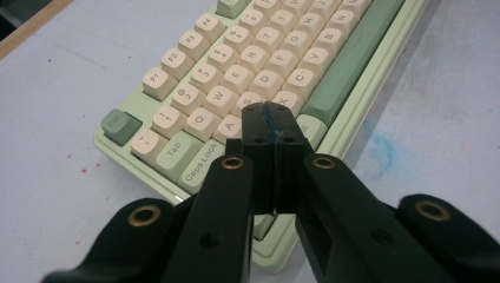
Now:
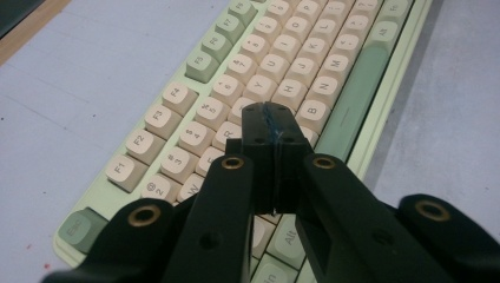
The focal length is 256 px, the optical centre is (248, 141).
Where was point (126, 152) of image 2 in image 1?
[161, 69]
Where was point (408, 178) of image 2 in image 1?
[415, 103]
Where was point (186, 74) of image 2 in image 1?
[217, 12]
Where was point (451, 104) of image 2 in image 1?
[462, 43]
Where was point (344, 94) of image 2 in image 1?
[360, 25]
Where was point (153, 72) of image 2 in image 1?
[185, 22]
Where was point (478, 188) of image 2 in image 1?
[482, 110]
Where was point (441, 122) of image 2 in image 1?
[451, 58]
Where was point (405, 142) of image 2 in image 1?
[414, 74]
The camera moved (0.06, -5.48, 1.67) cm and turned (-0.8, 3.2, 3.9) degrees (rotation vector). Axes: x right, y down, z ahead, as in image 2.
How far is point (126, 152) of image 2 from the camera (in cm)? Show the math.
Same point in image 1: (161, 69)
Lens distortion: small
Without the rotation = (161, 69) rotated by (0.8, -3.2, -3.9) degrees = (139, 70)
Disparity in y = 70 - 152 = -82 px
Pixels from centre = 70 - 141 = -71 px
Depth = (focal length * move down - pixels from centre * move ahead) / disparity = (256 * (-5.48) - (-71) * 1.67) / (-82) = (-1402.88 - (-118.57)) / (-82) = -1284.31 / (-82) = 15.7 cm
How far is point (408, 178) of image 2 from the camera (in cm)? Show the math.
Same point in image 1: (415, 103)
Lens distortion: small
Without the rotation = (415, 103) rotated by (0.8, -3.2, -3.9) degrees = (393, 90)
Disparity in y = 90 - 178 = -88 px
Pixels from centre = 90 - 141 = -51 px
Depth = (focal length * move down - pixels from centre * move ahead) / disparity = (256 * (-5.48) - (-51) * 1.67) / (-88) = (-1402.88 - (-85.17)) / (-88) = -1317.71 / (-88) = 15.0 cm
